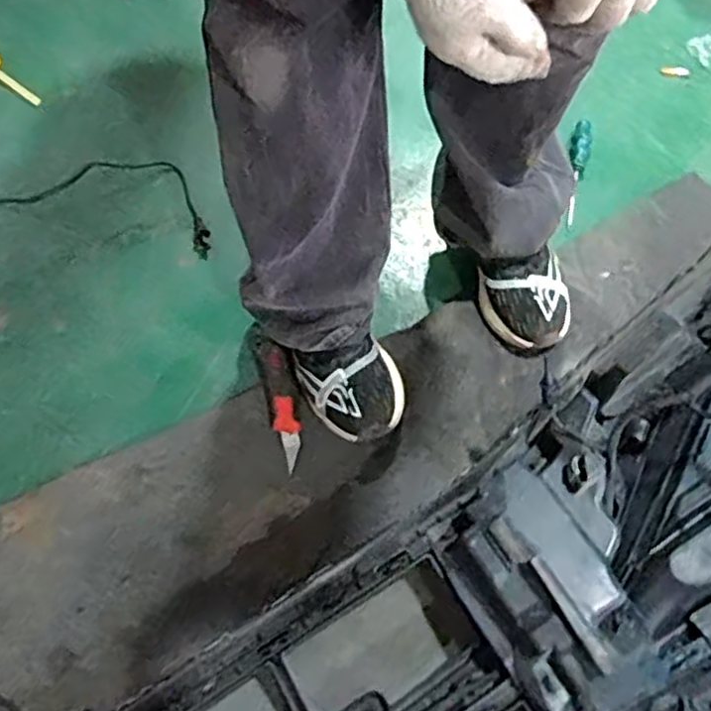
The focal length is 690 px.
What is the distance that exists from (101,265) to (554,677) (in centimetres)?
73.2

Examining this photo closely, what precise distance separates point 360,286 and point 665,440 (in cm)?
34.7

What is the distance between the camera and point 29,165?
1008 mm

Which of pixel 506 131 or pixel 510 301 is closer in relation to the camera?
pixel 506 131

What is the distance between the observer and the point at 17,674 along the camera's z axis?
0.722 metres

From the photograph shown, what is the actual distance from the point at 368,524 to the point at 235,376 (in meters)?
0.244

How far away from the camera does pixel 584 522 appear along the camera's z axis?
2.085 feet

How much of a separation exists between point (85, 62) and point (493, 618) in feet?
3.337

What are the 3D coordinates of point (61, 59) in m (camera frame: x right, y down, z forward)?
(-0.474, -0.481, 1.100)

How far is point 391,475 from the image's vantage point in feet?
2.569

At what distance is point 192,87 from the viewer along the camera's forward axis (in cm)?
103.4

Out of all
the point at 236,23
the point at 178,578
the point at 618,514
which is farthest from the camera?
the point at 178,578

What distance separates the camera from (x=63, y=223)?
0.958m

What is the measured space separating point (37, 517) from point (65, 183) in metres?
0.472

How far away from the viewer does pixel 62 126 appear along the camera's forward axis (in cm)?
103.5

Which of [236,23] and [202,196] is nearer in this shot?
[236,23]

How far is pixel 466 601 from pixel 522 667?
71 millimetres

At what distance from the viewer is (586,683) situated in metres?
0.584

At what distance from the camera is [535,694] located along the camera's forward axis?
0.599 metres

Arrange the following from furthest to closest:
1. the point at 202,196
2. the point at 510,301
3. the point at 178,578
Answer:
the point at 202,196 → the point at 510,301 → the point at 178,578

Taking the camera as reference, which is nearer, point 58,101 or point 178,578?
point 178,578

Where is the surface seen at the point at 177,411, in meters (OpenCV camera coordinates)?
(-0.213, 0.065, 0.837)

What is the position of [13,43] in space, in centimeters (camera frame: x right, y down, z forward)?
(-55.7, -51.1, 111.1)
